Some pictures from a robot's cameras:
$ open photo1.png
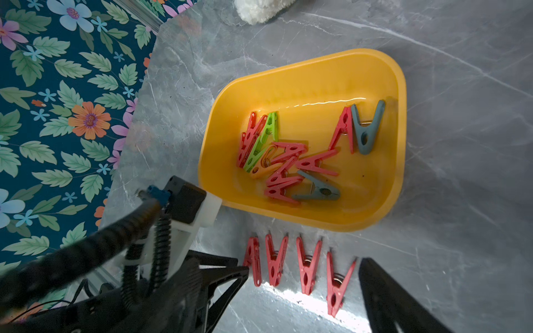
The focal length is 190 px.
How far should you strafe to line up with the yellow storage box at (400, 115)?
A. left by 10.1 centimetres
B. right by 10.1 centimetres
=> B.
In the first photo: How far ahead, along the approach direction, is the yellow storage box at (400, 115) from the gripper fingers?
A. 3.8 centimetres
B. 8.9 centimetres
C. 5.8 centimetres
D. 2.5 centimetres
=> B.
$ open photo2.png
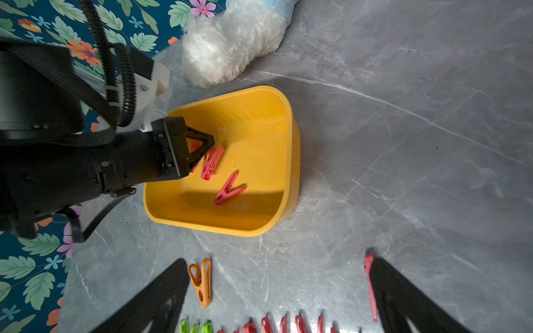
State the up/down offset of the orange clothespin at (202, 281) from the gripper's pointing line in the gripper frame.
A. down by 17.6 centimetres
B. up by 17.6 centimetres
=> A.
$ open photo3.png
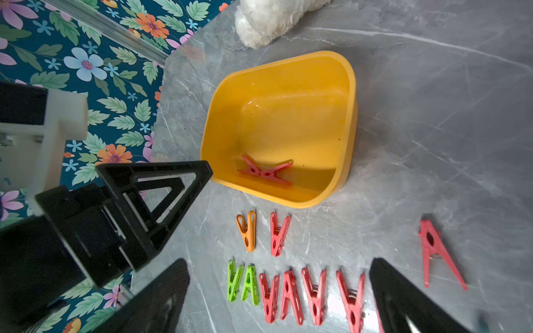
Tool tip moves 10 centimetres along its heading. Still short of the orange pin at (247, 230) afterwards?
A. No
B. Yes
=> B.
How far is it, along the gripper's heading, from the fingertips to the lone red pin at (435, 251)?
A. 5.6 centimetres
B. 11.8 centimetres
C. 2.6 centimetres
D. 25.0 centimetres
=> A.
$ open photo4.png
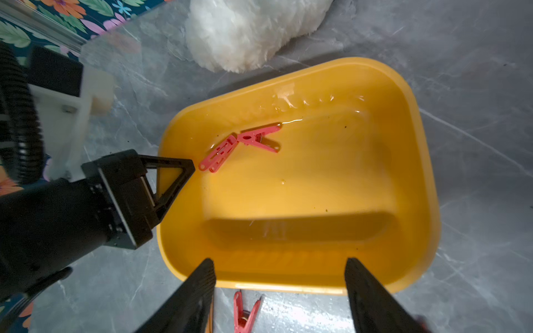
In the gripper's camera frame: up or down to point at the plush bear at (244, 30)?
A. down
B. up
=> B.
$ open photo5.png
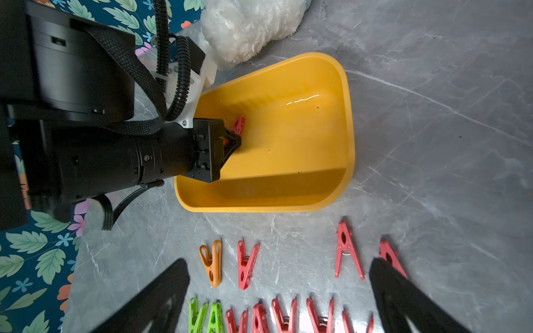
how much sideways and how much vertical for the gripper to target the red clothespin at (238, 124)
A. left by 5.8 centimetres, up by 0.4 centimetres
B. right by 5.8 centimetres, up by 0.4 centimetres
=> A.
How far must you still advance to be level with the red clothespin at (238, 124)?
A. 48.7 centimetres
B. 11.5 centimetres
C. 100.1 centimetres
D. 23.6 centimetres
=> D.
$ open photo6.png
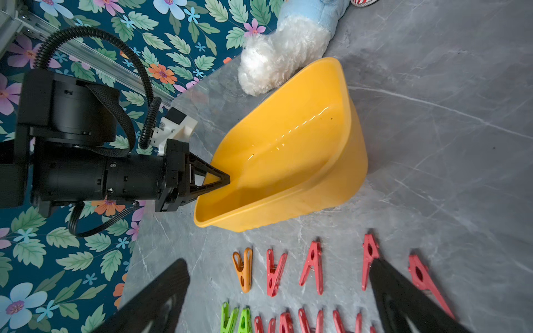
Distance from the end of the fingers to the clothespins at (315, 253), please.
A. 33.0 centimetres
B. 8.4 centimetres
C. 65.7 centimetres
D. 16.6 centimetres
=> D.
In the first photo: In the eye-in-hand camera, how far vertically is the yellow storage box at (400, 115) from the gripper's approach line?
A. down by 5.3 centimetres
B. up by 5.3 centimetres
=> B.
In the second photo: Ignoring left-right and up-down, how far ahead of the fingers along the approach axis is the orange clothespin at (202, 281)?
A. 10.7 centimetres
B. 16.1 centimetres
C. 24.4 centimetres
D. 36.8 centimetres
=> A.
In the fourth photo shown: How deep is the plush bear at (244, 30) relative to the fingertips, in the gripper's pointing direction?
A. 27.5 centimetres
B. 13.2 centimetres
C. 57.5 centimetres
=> B.
